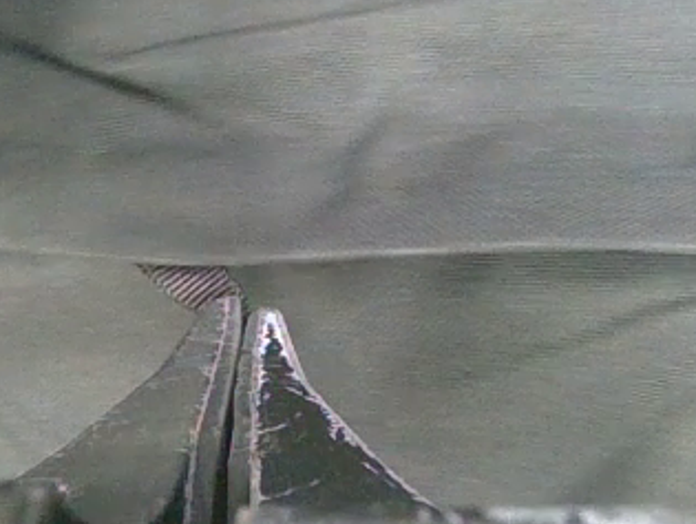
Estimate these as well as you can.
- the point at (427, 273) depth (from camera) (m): 0.17
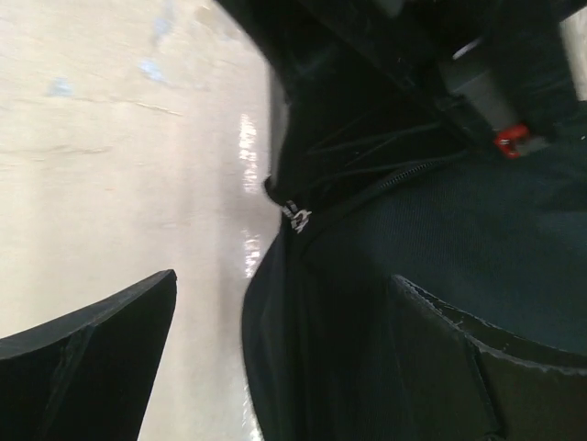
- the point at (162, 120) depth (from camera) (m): 0.27
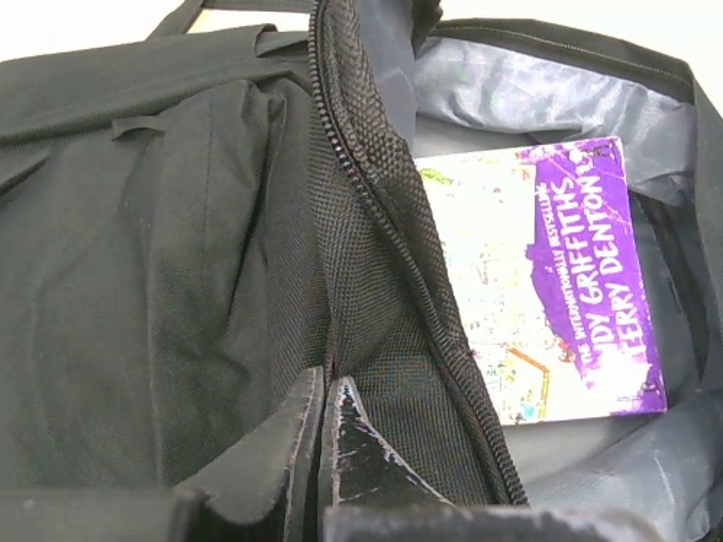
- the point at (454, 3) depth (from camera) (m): 0.36
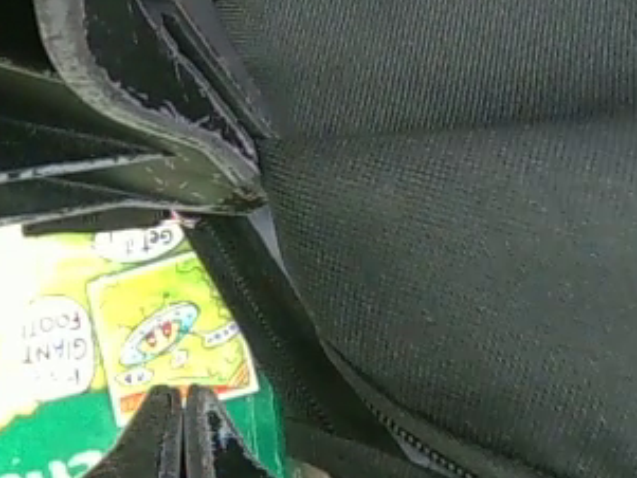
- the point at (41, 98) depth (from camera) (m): 0.12
